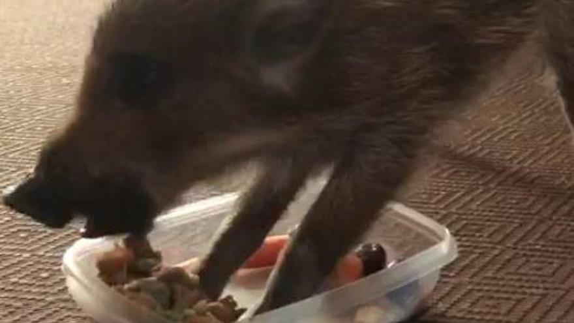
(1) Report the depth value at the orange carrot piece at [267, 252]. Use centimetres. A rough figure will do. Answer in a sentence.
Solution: The camera is separated from the orange carrot piece at [267, 252] by 94 centimetres.
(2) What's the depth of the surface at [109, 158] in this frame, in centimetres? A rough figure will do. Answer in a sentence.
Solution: The distance between the lens and the surface at [109, 158] is 83 centimetres.
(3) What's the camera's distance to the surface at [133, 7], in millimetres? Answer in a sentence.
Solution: Looking through the camera, the surface at [133, 7] is about 837 millimetres away.
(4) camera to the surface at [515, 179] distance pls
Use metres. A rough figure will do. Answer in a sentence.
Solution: The surface at [515, 179] sits 1.06 metres from the camera.
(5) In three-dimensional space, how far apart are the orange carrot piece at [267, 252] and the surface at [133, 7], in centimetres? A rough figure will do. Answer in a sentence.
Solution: The real-world distance between the orange carrot piece at [267, 252] and the surface at [133, 7] is approximately 16 centimetres.
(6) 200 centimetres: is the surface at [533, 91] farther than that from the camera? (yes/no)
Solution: No.
